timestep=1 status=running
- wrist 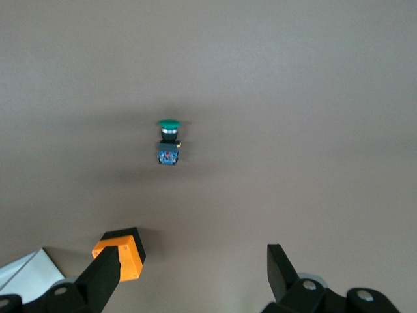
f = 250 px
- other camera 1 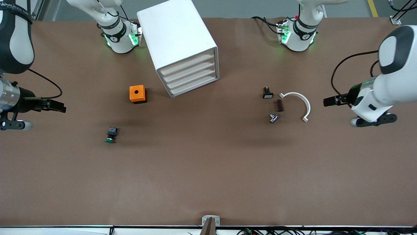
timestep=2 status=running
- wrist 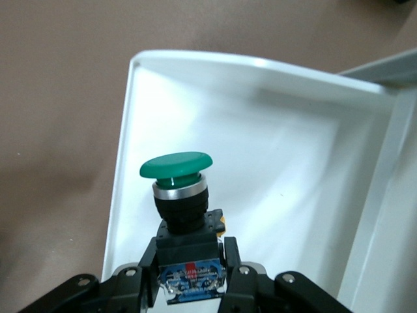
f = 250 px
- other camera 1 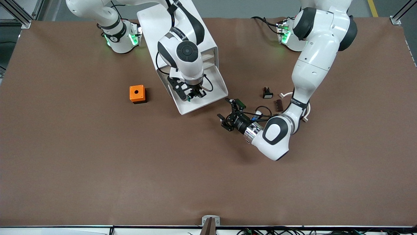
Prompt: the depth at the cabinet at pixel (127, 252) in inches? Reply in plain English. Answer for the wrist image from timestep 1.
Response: The cabinet at pixel (127, 252) lies at roughly 18.5 in from the camera.

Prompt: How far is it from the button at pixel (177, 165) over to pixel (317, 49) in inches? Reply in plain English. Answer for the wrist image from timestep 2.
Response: The button at pixel (177, 165) and pixel (317, 49) sit about 9.3 in from each other.

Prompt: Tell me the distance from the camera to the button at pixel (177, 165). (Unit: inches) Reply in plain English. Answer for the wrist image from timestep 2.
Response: The camera is separated from the button at pixel (177, 165) by 5.0 in.

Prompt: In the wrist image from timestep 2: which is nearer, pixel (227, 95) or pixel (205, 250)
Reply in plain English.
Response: The nearer to the camera, of pixel (227, 95) and pixel (205, 250), is pixel (205, 250).

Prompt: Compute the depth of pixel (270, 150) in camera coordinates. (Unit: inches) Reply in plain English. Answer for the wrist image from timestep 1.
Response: The range from the camera to pixel (270, 150) is 18.9 in.

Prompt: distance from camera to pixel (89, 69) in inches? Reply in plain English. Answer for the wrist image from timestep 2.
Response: Relative to the camera, pixel (89, 69) sits at a depth of 10.1 in.

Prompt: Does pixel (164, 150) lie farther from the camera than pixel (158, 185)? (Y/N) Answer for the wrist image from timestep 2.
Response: Y

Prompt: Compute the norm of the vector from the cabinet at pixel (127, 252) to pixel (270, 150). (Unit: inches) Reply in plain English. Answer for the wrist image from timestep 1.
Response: distance from the cabinet at pixel (127, 252) to pixel (270, 150) is roughly 13.0 in

